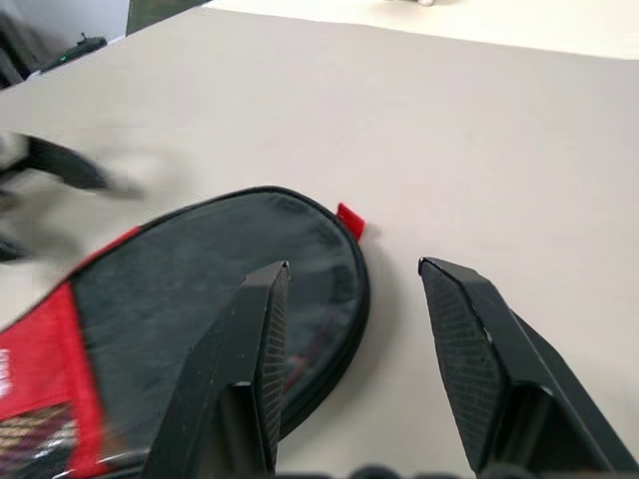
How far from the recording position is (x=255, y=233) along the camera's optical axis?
24.7 centimetres

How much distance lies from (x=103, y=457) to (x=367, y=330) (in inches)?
5.27

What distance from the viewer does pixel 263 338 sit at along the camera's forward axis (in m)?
0.068

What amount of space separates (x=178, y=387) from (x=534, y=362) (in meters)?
0.057

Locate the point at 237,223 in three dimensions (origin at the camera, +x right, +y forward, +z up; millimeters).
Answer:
(-50, 256, 11)

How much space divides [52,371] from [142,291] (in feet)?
0.197

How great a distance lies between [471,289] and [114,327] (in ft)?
0.679

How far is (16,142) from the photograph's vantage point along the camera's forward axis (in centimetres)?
28.6

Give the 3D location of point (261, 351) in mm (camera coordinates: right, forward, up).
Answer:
(-9, 66, -19)

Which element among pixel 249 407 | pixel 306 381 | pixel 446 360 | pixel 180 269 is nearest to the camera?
pixel 249 407

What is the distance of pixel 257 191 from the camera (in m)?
0.274

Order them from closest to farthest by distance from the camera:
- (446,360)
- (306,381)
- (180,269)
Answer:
(446,360) < (306,381) < (180,269)

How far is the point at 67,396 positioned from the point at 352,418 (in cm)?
14.2

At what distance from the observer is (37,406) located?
19.3cm

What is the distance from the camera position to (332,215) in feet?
0.793

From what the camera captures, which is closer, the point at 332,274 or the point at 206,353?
the point at 206,353

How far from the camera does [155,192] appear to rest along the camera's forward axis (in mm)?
331

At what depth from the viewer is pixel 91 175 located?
28.6cm

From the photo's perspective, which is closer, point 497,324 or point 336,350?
point 497,324

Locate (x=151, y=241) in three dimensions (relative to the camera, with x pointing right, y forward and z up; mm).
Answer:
(-110, 264, -2)

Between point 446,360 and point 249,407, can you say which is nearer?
point 249,407

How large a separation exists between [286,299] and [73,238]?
0.943 feet

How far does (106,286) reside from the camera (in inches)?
9.58
